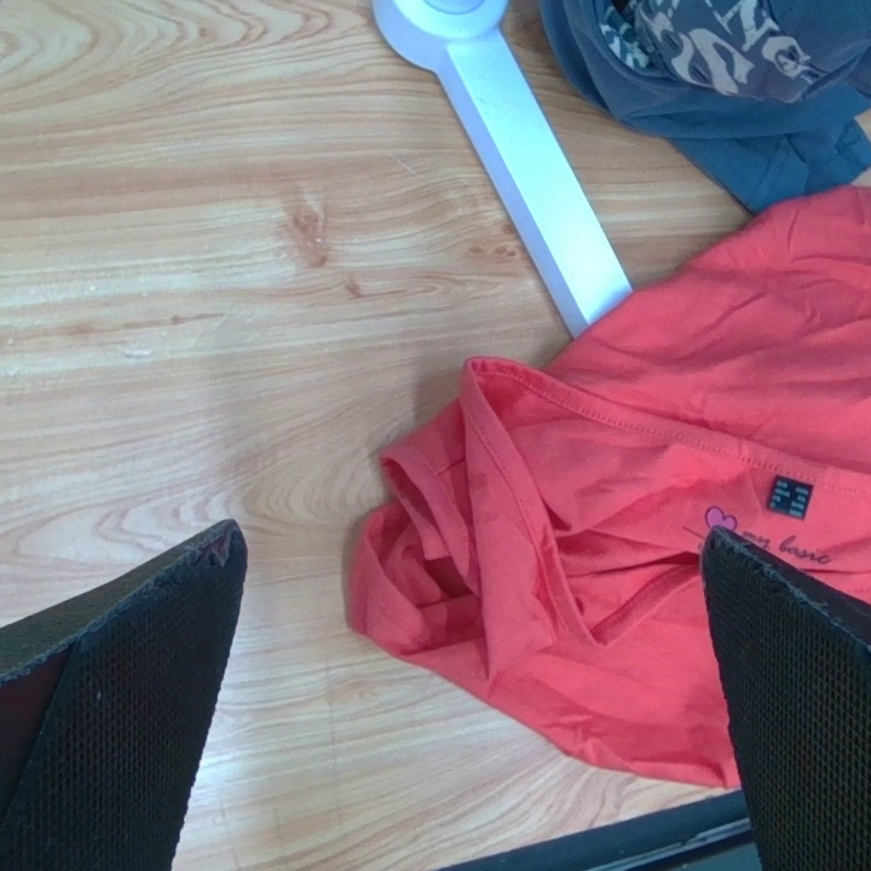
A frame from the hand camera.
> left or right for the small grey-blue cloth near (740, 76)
right
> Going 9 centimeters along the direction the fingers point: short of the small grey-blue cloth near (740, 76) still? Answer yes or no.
yes
